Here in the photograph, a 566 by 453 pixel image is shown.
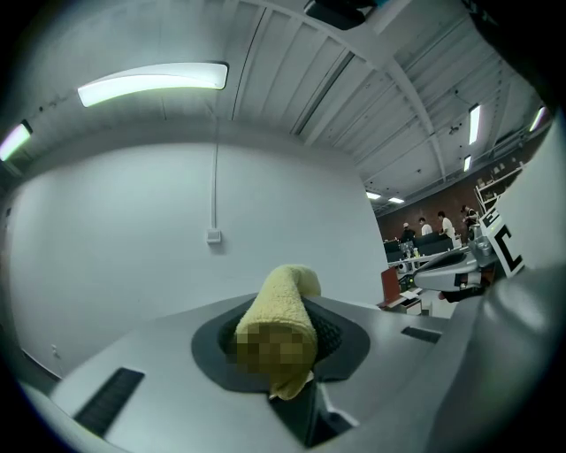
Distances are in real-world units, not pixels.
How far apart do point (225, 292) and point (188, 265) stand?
26.8 centimetres

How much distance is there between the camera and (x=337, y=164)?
1.586 meters

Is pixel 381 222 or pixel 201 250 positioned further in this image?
pixel 381 222

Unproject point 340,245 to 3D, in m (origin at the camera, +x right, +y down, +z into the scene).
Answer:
(0.563, 0.175, 1.193)

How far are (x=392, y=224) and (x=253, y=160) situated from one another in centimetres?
614.6

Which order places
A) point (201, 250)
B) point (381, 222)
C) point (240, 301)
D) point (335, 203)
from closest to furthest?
point (240, 301) < point (201, 250) < point (335, 203) < point (381, 222)

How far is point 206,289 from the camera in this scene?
681 mm

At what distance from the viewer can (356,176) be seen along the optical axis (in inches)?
67.29

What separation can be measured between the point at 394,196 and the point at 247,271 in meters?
5.561

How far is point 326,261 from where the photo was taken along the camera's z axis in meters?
1.084

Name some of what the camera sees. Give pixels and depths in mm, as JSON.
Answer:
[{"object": "rolled cloth", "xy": [284, 318], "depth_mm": 64}]

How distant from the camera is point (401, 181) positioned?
2952 millimetres

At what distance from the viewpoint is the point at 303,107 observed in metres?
1.110

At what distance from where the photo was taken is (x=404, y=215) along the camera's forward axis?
13.999 ft

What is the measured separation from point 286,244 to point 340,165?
54.35 inches

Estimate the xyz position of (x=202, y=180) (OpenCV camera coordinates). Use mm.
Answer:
(-564, -339, 849)

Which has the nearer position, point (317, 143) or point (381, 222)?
point (317, 143)

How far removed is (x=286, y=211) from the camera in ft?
3.457
